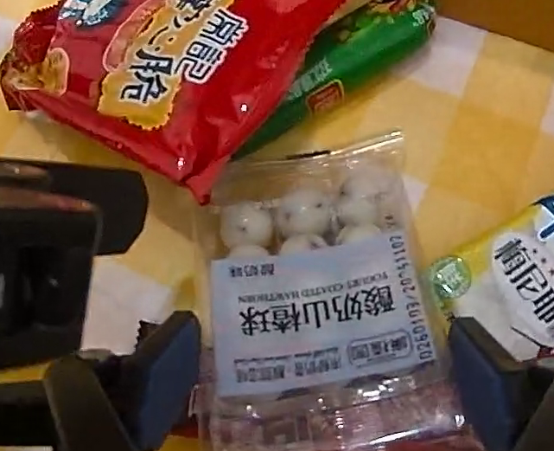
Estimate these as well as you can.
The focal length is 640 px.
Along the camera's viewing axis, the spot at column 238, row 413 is 14 cm out.
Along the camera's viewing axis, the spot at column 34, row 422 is 9 cm out.
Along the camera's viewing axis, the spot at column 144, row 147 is 17 cm out.
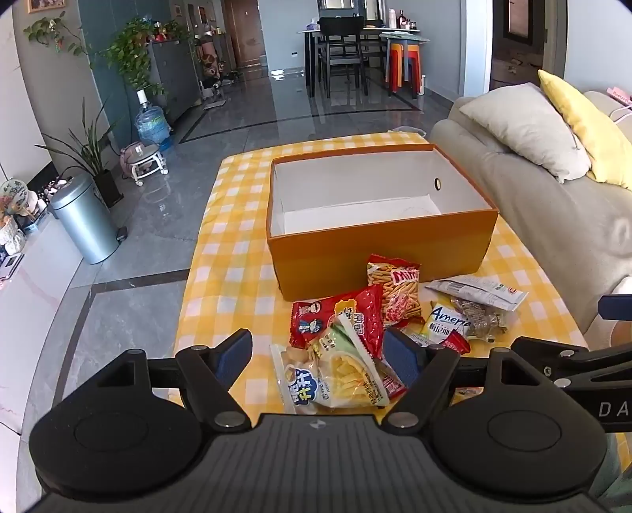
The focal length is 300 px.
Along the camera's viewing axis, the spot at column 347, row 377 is 28 cm out.
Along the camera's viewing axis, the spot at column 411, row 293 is 33 cm out.
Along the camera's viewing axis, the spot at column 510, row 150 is 71 cm out.
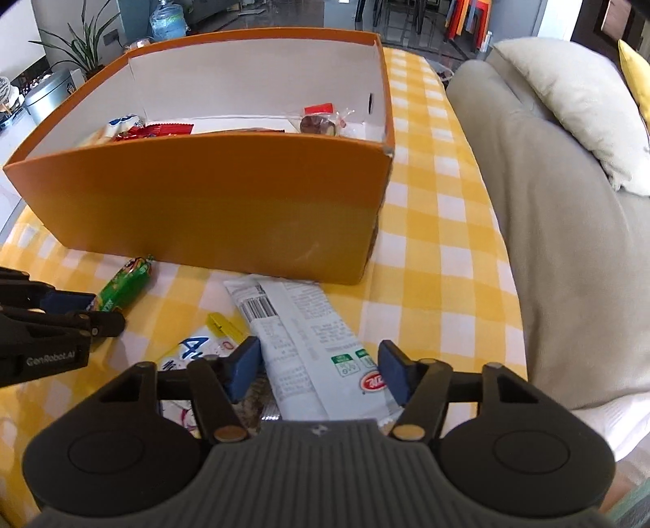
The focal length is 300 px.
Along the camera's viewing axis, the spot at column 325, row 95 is 29 cm out.
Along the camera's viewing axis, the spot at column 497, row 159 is 45 cm out.
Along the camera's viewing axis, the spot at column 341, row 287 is 21 cm out.
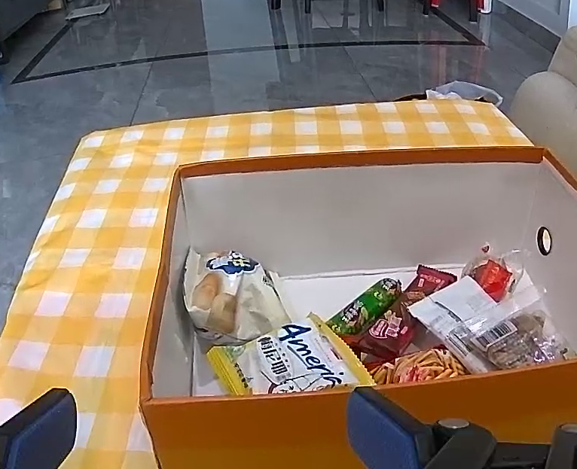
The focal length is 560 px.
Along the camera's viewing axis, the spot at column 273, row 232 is 44 cm out.
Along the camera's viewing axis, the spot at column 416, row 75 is 202 cm out.
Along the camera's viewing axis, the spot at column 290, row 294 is 45 cm out.
